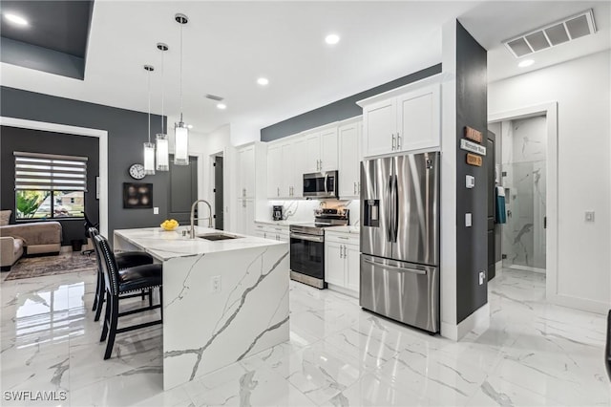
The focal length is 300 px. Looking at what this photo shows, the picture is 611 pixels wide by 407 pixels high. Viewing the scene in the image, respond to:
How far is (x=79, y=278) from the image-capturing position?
4785 millimetres

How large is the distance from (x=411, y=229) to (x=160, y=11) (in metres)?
3.00

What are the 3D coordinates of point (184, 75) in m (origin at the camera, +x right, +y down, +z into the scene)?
(-1.56, -1.65, 3.92)

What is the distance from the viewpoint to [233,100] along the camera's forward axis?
489 cm

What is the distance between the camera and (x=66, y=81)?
415cm

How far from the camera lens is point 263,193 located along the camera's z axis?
588 centimetres

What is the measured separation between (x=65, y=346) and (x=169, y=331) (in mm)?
1310

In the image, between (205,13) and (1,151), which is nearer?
(205,13)

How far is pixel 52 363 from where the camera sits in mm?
2301

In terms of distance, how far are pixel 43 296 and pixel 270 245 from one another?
341cm

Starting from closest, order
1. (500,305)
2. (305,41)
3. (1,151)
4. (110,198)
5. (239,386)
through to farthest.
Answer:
1. (239,386)
2. (305,41)
3. (500,305)
4. (110,198)
5. (1,151)

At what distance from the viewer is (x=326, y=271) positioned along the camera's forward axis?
4.27 m

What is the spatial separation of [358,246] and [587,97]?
3053 millimetres

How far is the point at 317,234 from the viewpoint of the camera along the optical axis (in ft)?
14.3

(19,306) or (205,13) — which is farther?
(19,306)

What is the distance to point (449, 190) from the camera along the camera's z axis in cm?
278

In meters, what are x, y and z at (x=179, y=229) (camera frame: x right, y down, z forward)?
(-1.61, 0.33, 3.86)

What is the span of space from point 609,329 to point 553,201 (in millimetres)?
3175

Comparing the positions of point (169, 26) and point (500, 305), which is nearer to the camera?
point (169, 26)

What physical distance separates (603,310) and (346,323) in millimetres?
2860

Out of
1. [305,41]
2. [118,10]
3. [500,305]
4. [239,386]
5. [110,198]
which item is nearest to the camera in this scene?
[239,386]

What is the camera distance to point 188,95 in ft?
15.1

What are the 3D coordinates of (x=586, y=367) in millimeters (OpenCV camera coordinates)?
(2112, 1230, 2275)
